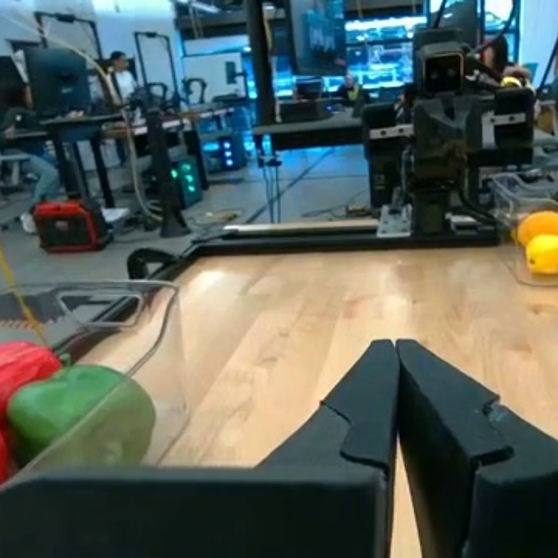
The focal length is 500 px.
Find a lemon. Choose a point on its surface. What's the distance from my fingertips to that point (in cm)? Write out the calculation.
Where the fingertips would meet: at (396, 371), depth ≈ 11.0 cm
Lemon: at (551, 247), depth ≈ 60.1 cm
Forward = object depth − fingertip depth = 60.1 − 11.0 = 49.1 cm
Right of the fingertips ≈ 23.1 cm
Down from the fingertips ≈ -6.3 cm
Distance = √(forward² + right² + down²) = √(49.1² + 23.1² + (-6.3)²) = 54.6 cm
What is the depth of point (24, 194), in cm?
487.0
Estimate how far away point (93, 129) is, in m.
3.982
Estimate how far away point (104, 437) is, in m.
0.300
